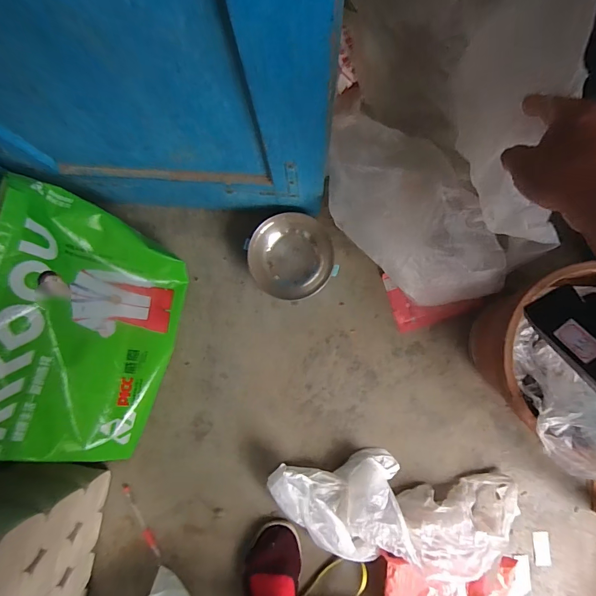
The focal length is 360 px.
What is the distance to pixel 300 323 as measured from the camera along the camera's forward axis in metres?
0.677

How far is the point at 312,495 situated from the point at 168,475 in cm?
26.4

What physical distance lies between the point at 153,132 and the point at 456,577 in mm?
769

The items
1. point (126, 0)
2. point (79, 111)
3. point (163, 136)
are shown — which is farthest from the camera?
point (163, 136)

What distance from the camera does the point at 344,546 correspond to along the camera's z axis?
0.591 m

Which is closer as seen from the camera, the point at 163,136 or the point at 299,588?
the point at 163,136

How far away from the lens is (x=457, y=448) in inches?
25.82

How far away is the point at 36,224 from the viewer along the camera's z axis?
0.481 m

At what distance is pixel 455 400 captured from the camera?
657 millimetres

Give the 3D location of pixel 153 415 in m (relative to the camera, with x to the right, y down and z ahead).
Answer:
(-0.263, 0.214, 0.661)

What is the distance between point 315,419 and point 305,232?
33.6cm

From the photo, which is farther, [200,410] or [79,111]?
[200,410]

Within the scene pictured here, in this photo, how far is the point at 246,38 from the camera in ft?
0.868

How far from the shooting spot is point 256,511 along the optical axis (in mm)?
637

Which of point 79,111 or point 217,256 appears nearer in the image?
point 79,111

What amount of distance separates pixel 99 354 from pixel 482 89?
601mm

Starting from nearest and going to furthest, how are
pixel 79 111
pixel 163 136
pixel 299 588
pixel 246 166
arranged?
pixel 79 111 < pixel 163 136 < pixel 246 166 < pixel 299 588

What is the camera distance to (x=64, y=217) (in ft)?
1.691

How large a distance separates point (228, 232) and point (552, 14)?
1.695 feet

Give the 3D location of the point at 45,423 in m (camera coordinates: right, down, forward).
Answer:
(-0.348, 0.173, 0.500)

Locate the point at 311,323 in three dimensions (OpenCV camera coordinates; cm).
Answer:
(2.6, 4.7, 67.5)

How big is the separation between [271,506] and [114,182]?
0.603 meters

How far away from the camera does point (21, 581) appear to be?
0.463m
